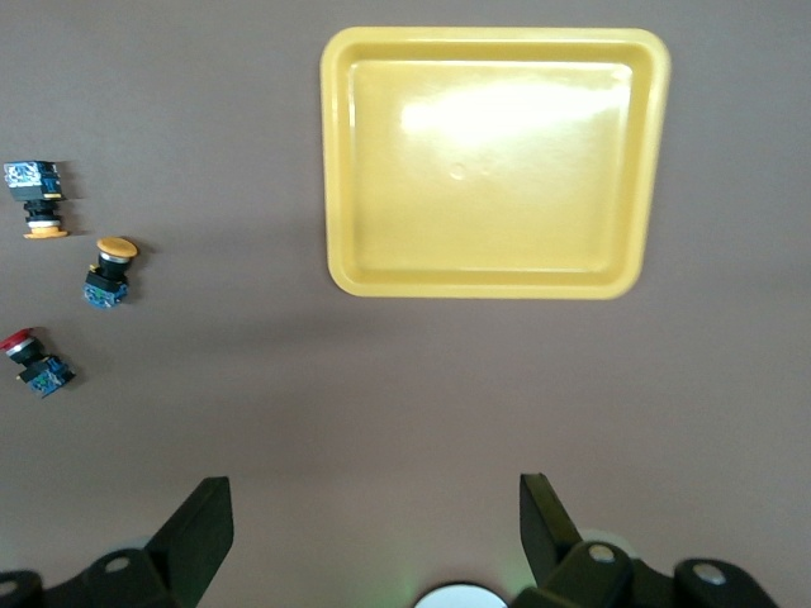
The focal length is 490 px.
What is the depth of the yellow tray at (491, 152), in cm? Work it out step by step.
Physical size: about 33.4 cm
Opposite edges: (325, 161), (656, 164)
Size in the image = sqrt((656 - 325)^2 + (164 - 161)^2) = 331 px
Depth = focal length * physical size / size in the image = 490 * 33.4 / 331 = 49.4 cm
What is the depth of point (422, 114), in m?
0.504
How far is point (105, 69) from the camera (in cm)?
49.8
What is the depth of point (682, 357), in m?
0.575
